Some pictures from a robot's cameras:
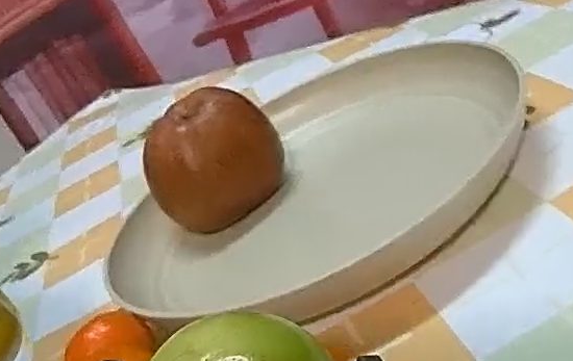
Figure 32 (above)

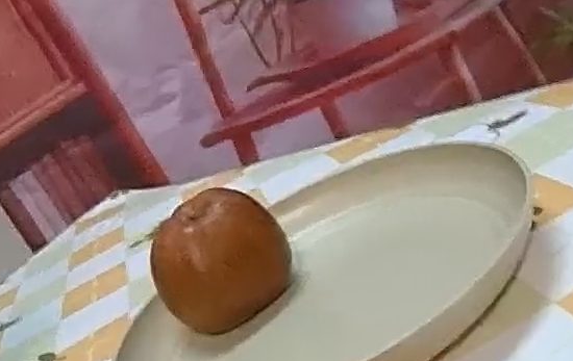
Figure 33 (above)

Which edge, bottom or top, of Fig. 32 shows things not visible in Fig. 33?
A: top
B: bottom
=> B: bottom
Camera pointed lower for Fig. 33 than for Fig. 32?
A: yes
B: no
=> B: no
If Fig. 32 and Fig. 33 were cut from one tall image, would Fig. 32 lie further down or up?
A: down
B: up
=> A: down
